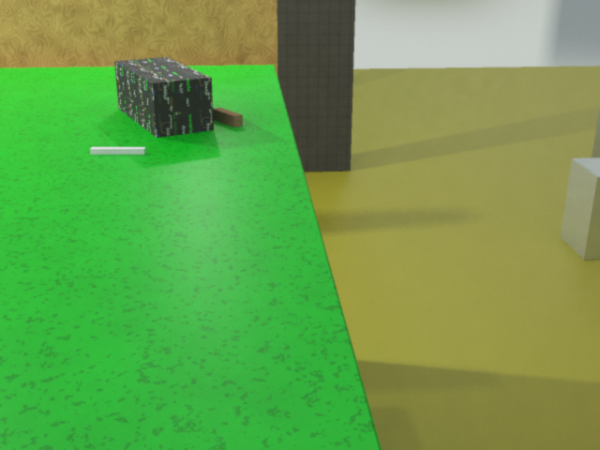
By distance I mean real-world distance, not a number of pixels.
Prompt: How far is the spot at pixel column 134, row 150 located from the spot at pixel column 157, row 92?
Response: 4 inches.

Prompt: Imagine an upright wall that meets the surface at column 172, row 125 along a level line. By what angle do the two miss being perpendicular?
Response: 90°.

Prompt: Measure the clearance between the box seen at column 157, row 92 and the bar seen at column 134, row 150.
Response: 3 inches.

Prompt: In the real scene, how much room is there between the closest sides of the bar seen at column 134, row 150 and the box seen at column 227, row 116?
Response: 6 inches.

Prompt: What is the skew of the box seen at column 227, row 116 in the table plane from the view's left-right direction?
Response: 51°.

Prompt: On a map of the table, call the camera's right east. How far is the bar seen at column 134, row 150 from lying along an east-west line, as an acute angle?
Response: 0°.

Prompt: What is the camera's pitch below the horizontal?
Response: 22°.

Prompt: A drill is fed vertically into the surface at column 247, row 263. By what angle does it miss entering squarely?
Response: 0°.

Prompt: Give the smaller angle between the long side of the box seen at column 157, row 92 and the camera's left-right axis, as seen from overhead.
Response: 62°.

